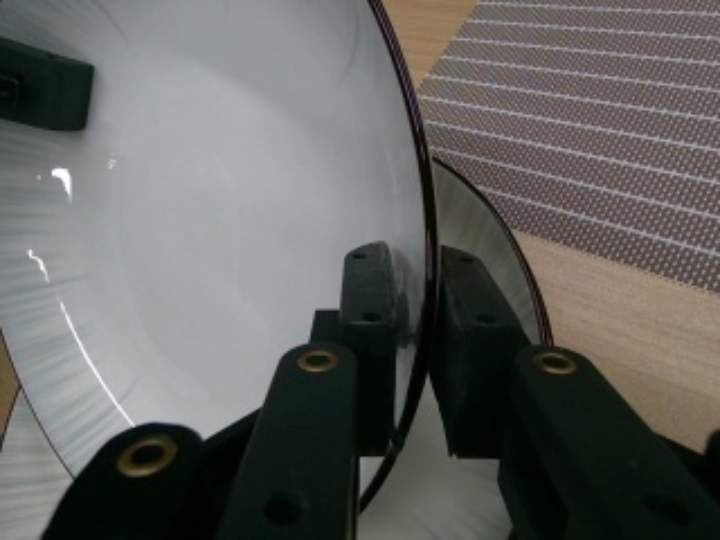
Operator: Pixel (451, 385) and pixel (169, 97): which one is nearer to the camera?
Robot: pixel (451, 385)
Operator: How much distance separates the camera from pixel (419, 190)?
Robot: roughly 8.9 cm
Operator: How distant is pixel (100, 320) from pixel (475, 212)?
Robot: roughly 14.4 cm
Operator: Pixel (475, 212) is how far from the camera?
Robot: roughly 13.5 cm
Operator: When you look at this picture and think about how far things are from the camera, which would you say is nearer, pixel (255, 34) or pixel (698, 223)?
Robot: pixel (255, 34)
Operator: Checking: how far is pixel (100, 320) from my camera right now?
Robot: roughly 18.6 cm
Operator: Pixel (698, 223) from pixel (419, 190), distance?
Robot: roughly 11.3 cm
